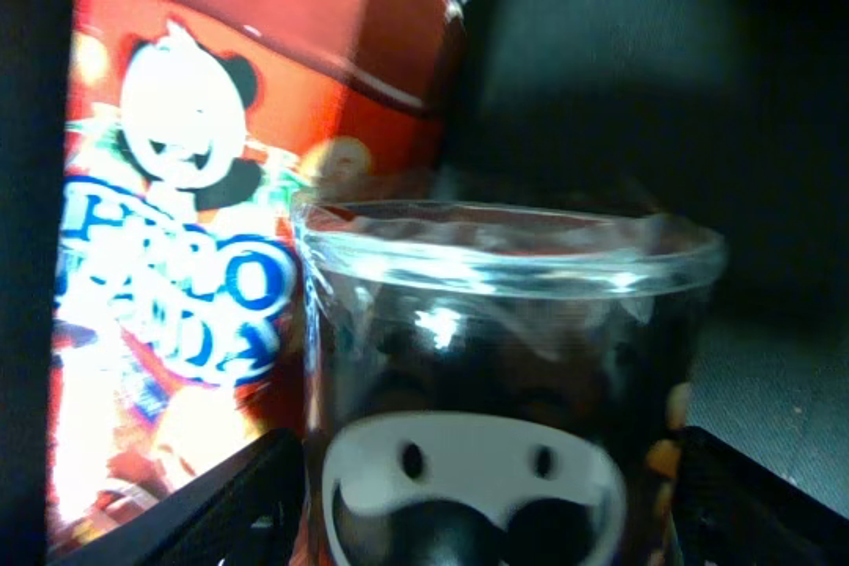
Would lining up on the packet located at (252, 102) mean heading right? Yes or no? no
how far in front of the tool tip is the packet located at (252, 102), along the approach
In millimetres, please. 26
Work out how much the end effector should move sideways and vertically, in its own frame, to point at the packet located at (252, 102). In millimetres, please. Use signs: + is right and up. (-42, 62)
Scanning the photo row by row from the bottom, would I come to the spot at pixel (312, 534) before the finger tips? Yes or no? yes
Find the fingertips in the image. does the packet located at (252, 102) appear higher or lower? higher
